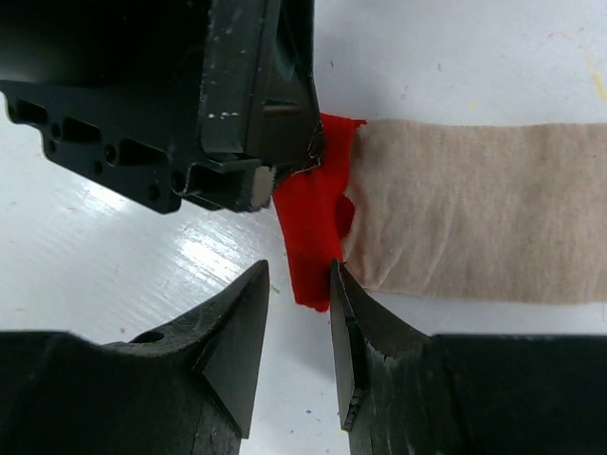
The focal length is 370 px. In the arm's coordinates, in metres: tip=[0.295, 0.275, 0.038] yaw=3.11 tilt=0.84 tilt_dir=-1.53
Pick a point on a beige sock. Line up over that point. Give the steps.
Beige sock: at (472, 212)
Going straight down, the gripper lands at: (302, 265)
Error right in the image ≈ 0.077 m
Error up in the image ≈ 0.023 m
Image right, in the arm's axes = (cos(yaw), sin(yaw)) = (cos(3.11), sin(3.11)) = (-1.000, 0.032)
Image up, in the arm's axes = (-sin(yaw), cos(yaw)) = (-0.032, -1.000)
Move = error right · image right + error up · image up = 0.077 · (-1.000, 0.032) + 0.023 · (-0.032, -1.000) = (-0.078, -0.021) m
Target = tip + move = (0.295, 0.275) + (-0.078, -0.021) = (0.217, 0.254) m
Distance to move = √((-0.078)² + (-0.021)²) = 0.081 m
Lined up before moving (within 0.02 m)? 0.081 ≥ 0.02, so no
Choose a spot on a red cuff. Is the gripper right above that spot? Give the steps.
Red cuff: at (315, 210)
Going straight down, the gripper lands at: (302, 265)
Error right in the image ≈ 0.005 m
Error up in the image ≈ 0.024 m
Image right, in the arm's axes = (cos(yaw), sin(yaw)) = (cos(3.11), sin(3.11)) = (-1.000, 0.032)
Image up, in the arm's axes = (-sin(yaw), cos(yaw)) = (-0.032, -1.000)
Move = error right · image right + error up · image up = 0.005 · (-1.000, 0.032) + 0.024 · (-0.032, -1.000) = (-0.006, -0.024) m
Target = tip + move = (0.295, 0.275) + (-0.006, -0.024) = (0.289, 0.251) m
Distance to move = √((-0.006)² + (-0.024)²) = 0.025 m
Lined up (within 0.02 m)? 0.025 ≥ 0.02, so no
